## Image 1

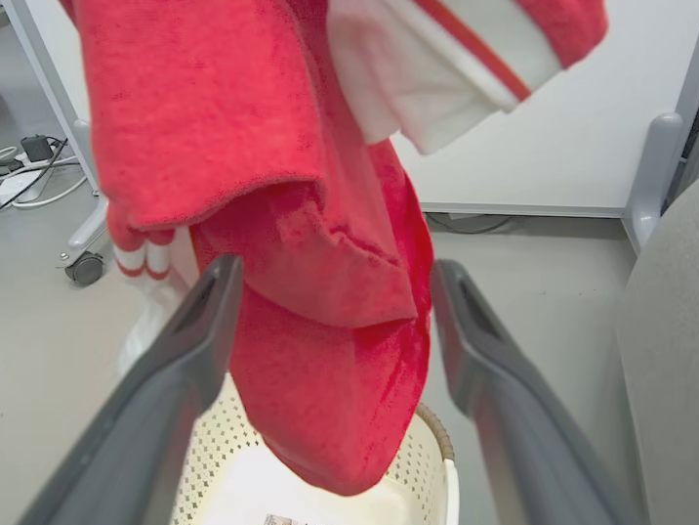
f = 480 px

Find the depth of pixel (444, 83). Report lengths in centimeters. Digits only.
10.7
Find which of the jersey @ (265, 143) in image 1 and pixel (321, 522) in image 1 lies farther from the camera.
pixel (321, 522) in image 1
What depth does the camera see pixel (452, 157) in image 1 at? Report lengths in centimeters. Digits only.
75.4
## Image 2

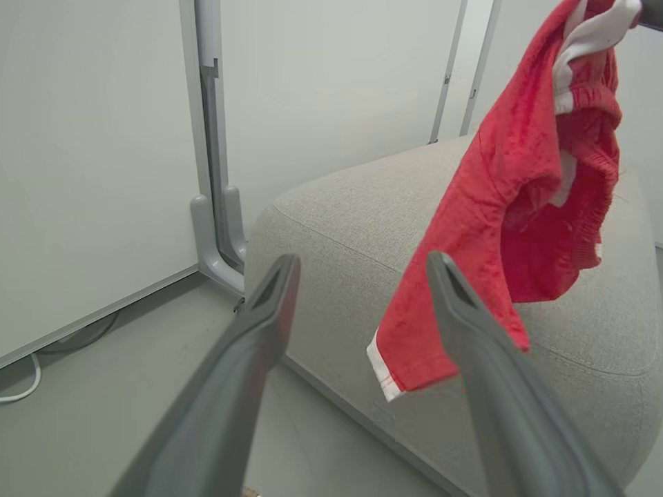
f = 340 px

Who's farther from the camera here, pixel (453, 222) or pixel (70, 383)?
pixel (70, 383)
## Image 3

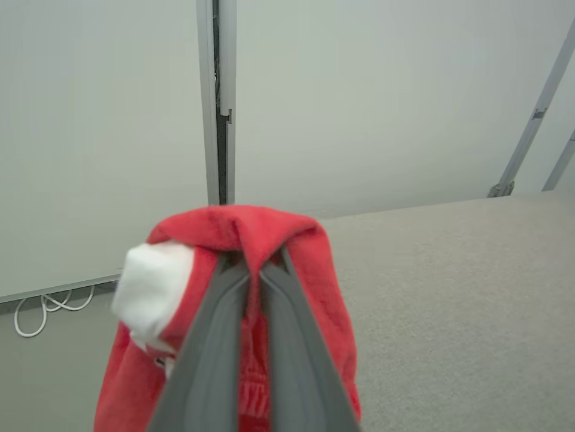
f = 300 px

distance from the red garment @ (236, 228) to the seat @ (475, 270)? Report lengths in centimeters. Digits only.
47.5
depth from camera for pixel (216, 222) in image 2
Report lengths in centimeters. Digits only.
82.1
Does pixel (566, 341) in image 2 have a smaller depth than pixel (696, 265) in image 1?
Yes
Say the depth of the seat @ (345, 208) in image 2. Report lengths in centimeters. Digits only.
47.6
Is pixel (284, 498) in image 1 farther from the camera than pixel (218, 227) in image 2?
No
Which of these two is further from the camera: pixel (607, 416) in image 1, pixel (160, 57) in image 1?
pixel (607, 416) in image 1
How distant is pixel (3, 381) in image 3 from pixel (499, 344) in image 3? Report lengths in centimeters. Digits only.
91.3
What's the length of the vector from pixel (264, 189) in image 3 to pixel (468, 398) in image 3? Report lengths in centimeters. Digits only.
62.5
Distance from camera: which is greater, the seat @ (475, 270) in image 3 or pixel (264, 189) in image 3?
pixel (264, 189) in image 3
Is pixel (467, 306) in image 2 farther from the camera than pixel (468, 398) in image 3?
No
